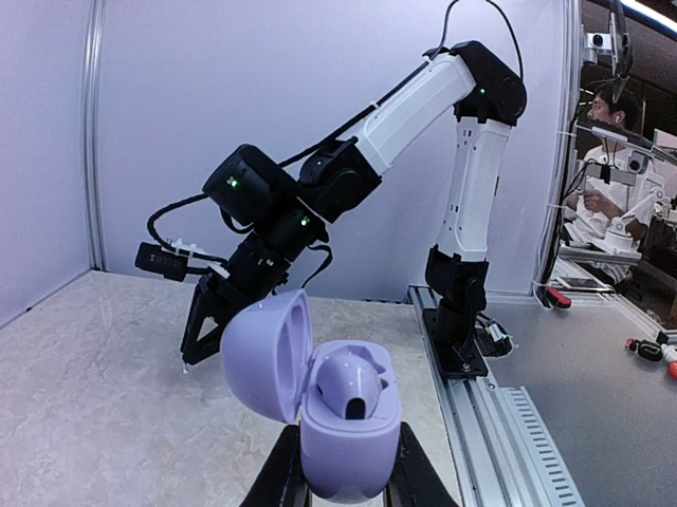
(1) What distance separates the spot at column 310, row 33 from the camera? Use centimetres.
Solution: Roughly 62.8 centimetres
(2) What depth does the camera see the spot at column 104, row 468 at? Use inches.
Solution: Roughly 10.8 inches
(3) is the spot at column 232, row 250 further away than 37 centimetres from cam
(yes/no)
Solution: Yes
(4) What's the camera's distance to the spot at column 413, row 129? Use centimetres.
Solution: Roughly 38.6 centimetres
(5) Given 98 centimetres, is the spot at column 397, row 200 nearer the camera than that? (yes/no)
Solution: Yes
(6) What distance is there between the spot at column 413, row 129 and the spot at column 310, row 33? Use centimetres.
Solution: Roughly 39.9 centimetres
